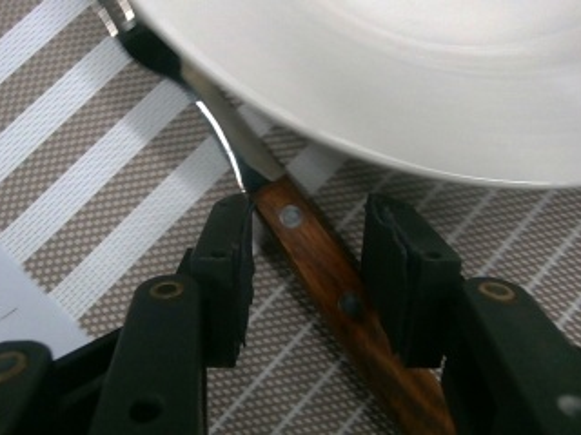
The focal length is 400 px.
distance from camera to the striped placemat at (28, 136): 11.4 centimetres
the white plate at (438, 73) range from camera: 9.7 centimetres
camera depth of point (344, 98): 8.8 centimetres
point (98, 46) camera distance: 11.8 centimetres
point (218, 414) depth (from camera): 10.9 centimetres
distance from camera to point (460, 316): 6.8 centimetres
